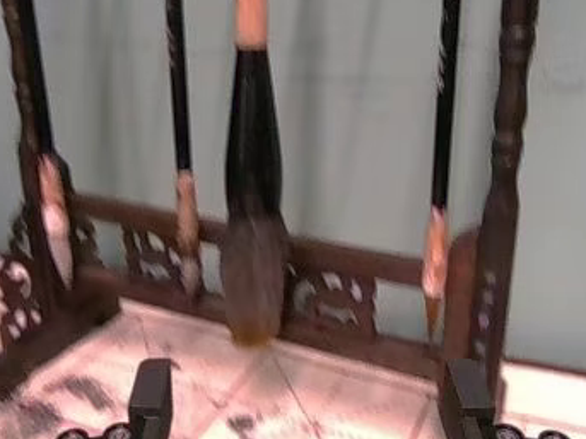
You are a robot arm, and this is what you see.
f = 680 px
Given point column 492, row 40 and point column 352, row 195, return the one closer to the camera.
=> point column 492, row 40
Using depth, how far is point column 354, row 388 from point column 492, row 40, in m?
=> 0.202
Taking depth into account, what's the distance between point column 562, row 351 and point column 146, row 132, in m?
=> 0.295
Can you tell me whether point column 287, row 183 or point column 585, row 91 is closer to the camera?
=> point column 585, row 91
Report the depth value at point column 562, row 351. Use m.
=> 0.394
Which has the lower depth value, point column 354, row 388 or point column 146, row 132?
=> point column 354, row 388
